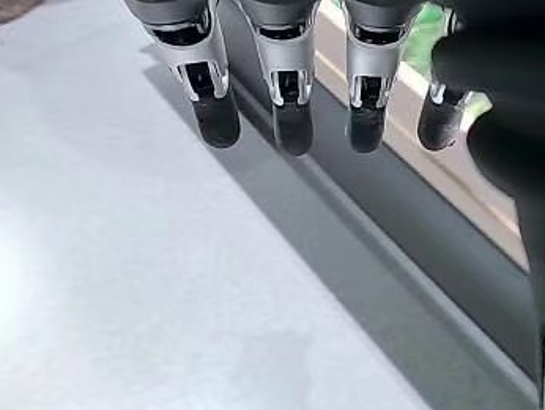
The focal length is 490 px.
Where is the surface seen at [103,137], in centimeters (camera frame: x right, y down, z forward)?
(-28.8, -11.2, 91.8)

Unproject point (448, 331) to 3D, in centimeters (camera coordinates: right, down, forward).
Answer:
(25.5, 18.4, 68.0)

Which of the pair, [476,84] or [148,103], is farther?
[148,103]

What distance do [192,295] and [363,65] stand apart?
629 millimetres

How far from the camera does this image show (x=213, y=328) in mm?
709

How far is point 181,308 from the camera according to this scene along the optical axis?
0.729m

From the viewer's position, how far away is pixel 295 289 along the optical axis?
2.413ft

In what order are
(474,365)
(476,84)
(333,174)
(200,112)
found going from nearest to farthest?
(476,84)
(200,112)
(474,365)
(333,174)

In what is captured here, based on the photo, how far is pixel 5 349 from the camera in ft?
2.332

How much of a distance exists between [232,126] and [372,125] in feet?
0.158

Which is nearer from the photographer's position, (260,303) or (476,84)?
(476,84)

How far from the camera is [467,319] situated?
2.253 ft

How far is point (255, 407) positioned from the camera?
646 mm

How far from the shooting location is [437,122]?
0.192 meters

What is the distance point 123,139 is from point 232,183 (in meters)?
0.213

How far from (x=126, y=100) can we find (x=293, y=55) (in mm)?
869

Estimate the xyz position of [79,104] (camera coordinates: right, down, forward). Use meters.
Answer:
(-0.340, -0.175, 0.963)

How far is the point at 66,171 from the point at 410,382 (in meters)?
0.647

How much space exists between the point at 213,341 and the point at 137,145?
0.387 m

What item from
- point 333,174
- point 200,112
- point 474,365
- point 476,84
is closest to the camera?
point 476,84

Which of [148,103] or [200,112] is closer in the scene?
[200,112]

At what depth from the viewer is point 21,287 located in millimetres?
761

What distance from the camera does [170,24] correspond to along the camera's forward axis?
4.75 inches
